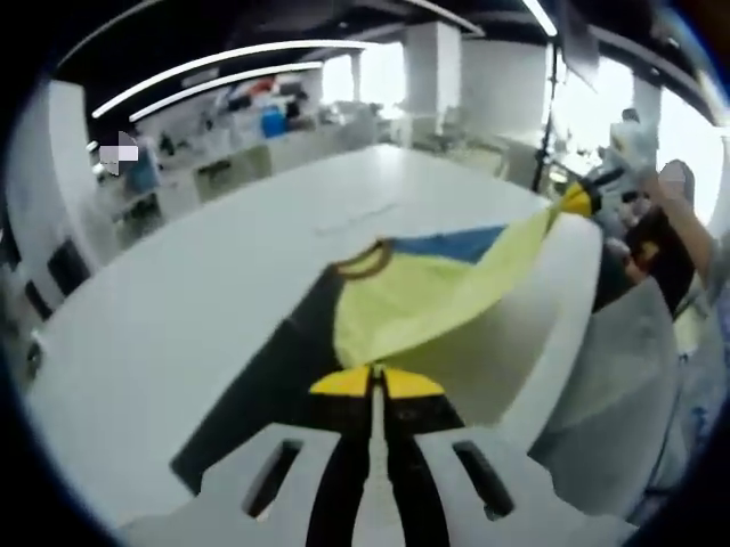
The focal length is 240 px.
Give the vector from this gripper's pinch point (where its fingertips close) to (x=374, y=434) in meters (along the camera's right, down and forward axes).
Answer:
(0.003, 0.150, 0.115)

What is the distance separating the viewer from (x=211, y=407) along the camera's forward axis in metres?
0.249

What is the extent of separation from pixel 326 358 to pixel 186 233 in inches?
27.07

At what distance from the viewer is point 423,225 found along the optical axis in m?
0.586

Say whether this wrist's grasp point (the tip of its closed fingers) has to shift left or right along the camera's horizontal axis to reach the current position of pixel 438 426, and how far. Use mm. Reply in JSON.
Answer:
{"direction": "right", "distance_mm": 22}

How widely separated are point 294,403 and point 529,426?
12.36 inches

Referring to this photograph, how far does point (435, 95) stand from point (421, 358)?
4.508 metres

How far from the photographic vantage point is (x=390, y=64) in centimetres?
368.9

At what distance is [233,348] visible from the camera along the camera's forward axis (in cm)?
33.2

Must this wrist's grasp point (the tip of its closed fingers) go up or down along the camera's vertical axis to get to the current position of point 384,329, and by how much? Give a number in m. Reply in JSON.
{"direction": "down", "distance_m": 0.043}

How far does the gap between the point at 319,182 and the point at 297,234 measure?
33.6cm

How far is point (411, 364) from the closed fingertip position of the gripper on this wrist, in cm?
21.3

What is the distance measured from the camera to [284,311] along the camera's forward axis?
0.391 metres

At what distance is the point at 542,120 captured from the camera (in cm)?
290.2

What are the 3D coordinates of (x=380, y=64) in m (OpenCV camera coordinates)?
(0.123, -4.295, 3.834)

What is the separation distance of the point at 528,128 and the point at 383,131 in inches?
118.38

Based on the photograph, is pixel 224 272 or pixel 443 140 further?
pixel 443 140

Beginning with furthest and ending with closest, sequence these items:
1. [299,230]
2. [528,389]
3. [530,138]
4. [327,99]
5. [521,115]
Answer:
1. [327,99]
2. [521,115]
3. [530,138]
4. [299,230]
5. [528,389]

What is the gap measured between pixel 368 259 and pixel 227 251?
36.7 centimetres

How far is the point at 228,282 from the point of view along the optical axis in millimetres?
449

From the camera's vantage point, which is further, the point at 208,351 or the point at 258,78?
the point at 258,78

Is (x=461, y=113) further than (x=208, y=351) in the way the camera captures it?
Yes

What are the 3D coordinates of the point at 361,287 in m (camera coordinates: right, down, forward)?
(-0.024, 0.037, 0.426)

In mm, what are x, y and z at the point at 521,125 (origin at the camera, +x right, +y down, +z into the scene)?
(2654, -2539, 3242)

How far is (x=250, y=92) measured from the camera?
3935mm

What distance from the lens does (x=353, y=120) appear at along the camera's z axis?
218.3cm

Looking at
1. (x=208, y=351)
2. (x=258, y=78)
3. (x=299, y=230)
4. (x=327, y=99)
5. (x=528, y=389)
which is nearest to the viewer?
(x=528, y=389)
